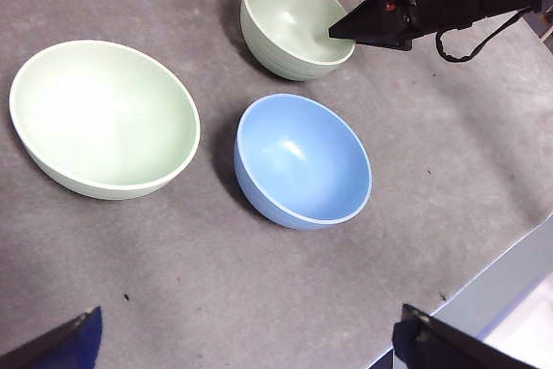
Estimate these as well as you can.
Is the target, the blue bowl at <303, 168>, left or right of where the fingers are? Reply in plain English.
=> To grasp the blue bowl at <303, 168>, the jaws have to slide right.
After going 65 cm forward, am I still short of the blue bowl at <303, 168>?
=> no
